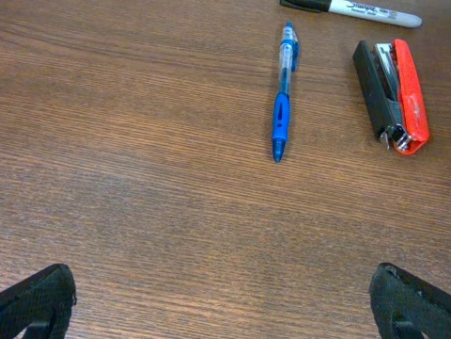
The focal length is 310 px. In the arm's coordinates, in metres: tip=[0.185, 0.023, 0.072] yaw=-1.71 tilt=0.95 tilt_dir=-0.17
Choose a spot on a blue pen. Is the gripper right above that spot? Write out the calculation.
Blue pen: at (288, 45)
Where the gripper would land: (217, 302)
Gap right in the picture ~ 0.055 m
Gap up in the picture ~ 0.199 m
Picture right, in the arm's axes = (cos(yaw), sin(yaw)) = (cos(-1.71), sin(-1.71)) = (-0.139, -0.990)
Picture up, in the arm's axes = (-sin(yaw), cos(yaw)) = (0.990, -0.139)
Move = gap right * picture right + gap up * picture up = 0.055 * (-0.139, -0.990) + 0.199 * (0.990, -0.139) = (0.189, -0.082) m
Goal = tip + move = (0.185, 0.023) + (0.189, -0.082) = (0.374, -0.059) m
Length of the move = sqrt(0.189**2 + (-0.082)**2) = 0.206 m
Lined up (within 0.02 m)? 0.206 >= 0.02, so no
